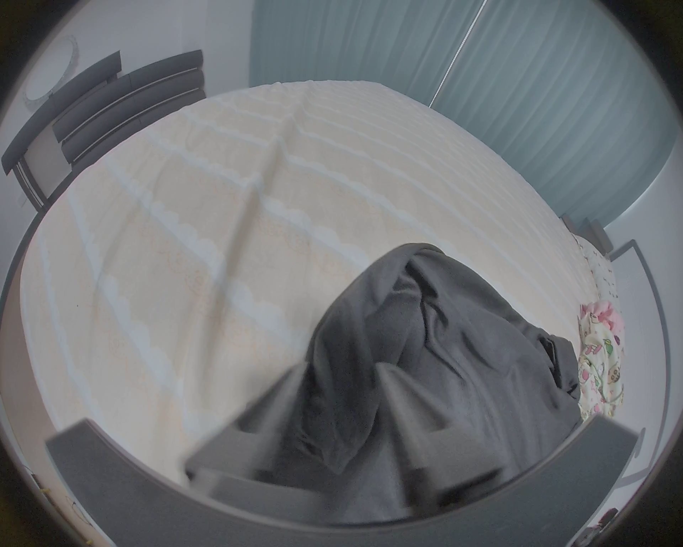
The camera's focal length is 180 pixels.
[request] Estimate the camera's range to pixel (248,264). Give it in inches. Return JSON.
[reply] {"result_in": 4.8}
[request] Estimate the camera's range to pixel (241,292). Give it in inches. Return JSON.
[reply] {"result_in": 4.4}
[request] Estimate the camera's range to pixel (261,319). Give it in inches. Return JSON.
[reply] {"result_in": 4.2}
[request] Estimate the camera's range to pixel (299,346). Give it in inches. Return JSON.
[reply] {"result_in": 4.2}
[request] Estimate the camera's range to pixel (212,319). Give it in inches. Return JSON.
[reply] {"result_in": 3.9}
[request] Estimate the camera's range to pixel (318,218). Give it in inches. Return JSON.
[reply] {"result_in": 6.1}
